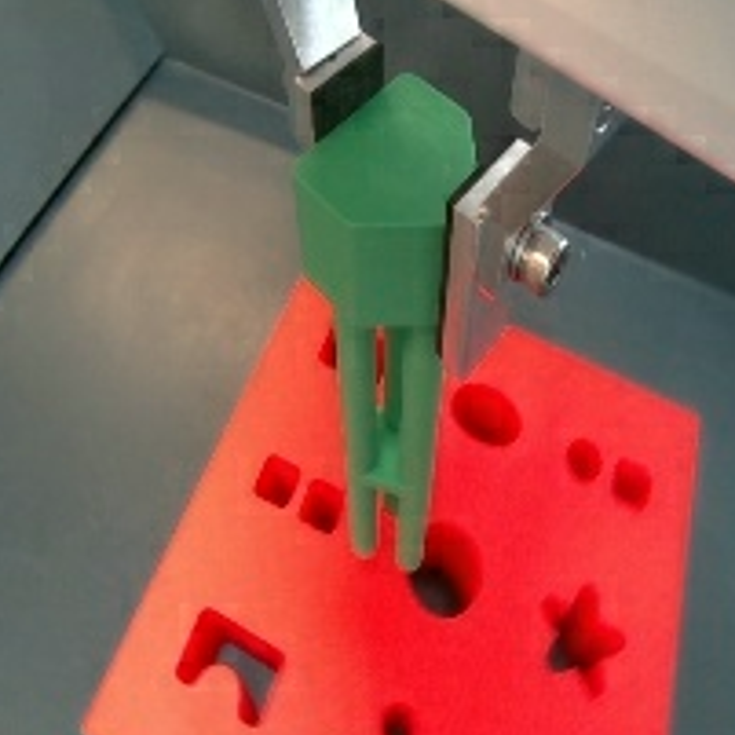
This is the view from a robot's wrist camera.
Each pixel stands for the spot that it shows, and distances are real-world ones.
Input: Straight-line distance, the spot at pixel [692, 510] to the spot at pixel [16, 67]?
Output: 499 millimetres
Input: Which is further off, the spot at pixel [122, 126] or the spot at pixel [583, 612]?
Output: the spot at pixel [122, 126]
Input: The spot at pixel [345, 213] vs the spot at pixel [16, 67]: is the first one nearer the camera?
Output: yep
Input: Please estimate how far the spot at pixel [583, 612] lies from the spot at pixel [557, 418].
Output: 75 millimetres
Input: How far is the spot at pixel [122, 126] away from the spot at pixel [692, 543]?
Output: 459 millimetres
